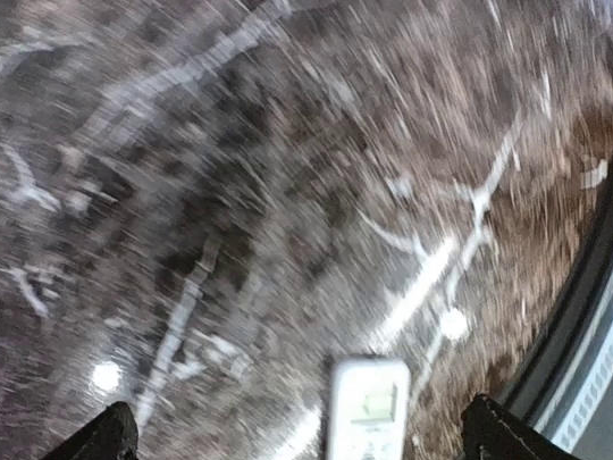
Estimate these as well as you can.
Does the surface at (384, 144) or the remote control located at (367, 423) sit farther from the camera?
the surface at (384, 144)

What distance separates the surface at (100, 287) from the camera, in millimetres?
approx. 225 mm

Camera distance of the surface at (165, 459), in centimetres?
approx. 21.7 cm

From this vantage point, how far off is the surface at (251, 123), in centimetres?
approx. 25.6 cm

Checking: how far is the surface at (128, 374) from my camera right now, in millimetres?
approx. 221 mm

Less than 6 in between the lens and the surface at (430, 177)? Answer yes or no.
no

